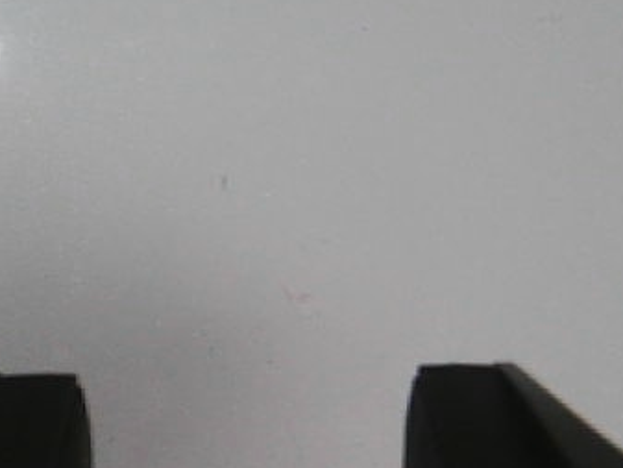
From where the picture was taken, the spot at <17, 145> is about 0.402 m away.
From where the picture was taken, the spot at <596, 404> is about 0.393 m away.
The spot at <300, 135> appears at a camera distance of 0.419 m.
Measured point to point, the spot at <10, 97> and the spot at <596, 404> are 0.288 m apart.
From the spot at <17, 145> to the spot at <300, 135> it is 0.129 m.
